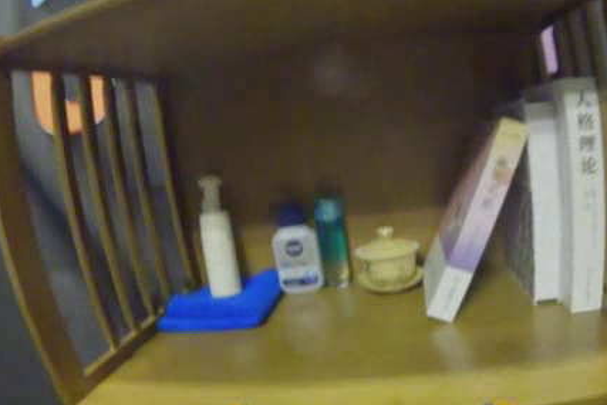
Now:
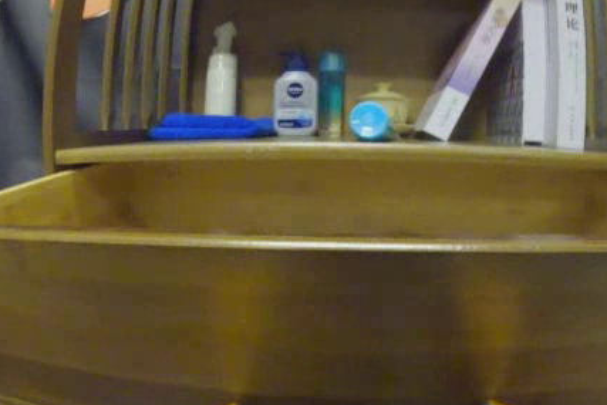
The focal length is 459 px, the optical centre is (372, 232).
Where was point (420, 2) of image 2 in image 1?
[414, 114]
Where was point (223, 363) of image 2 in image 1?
out of view
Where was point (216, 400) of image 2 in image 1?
out of view
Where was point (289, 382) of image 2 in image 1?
out of view
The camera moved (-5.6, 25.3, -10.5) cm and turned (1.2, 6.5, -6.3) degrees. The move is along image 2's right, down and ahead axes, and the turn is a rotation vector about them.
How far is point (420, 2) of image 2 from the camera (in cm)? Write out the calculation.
Same point in image 1: (414, 114)
Lens distortion: too large to triangulate
Estimated depth ≈ 60.4 cm
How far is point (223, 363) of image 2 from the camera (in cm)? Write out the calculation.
Same point in image 1: out of view, so can't triangulate
Estimated depth ≈ 13.2 cm
